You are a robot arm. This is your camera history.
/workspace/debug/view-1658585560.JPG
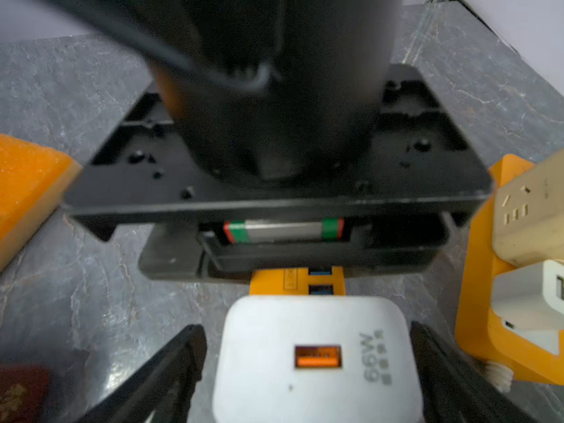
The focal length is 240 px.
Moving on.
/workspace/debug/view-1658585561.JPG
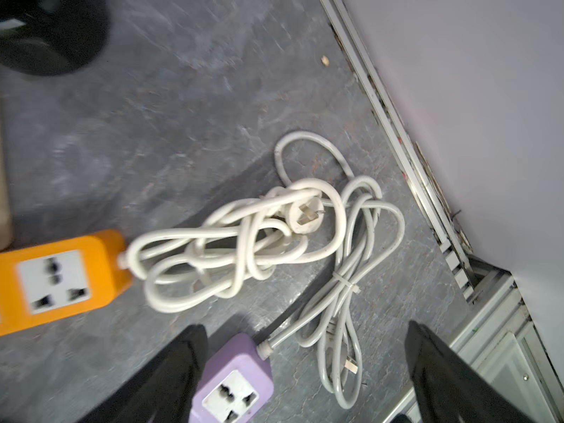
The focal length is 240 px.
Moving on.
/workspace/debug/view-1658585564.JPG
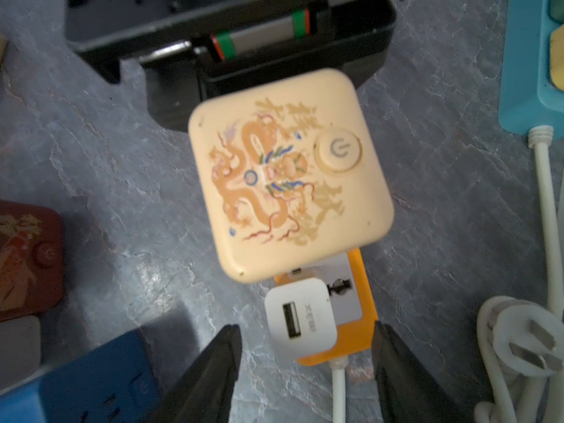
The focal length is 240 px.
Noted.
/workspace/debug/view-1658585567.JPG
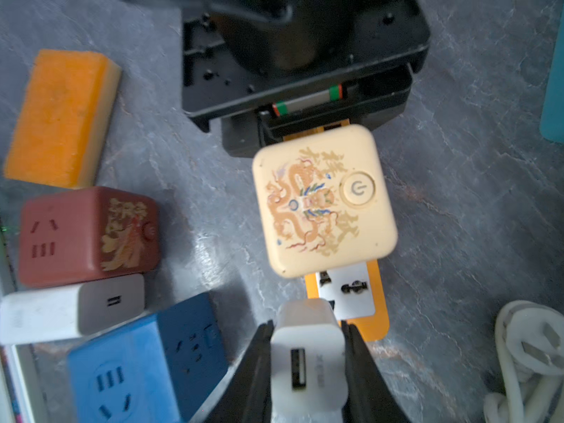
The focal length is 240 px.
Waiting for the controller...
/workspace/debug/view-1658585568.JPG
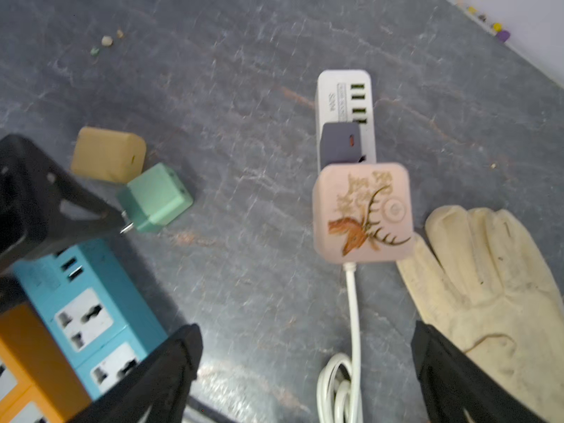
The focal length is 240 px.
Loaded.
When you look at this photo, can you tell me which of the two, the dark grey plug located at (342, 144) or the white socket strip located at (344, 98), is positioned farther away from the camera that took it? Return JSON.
{"estimate": "white socket strip"}

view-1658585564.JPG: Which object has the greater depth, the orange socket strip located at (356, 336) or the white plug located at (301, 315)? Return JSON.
{"estimate": "orange socket strip"}

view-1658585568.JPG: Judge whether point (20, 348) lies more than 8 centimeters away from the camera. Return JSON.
{"estimate": true}

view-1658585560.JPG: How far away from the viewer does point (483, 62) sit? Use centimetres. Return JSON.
{"estimate_cm": 30}

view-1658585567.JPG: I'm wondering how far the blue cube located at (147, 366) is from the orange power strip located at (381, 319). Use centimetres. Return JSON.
{"estimate_cm": 14}

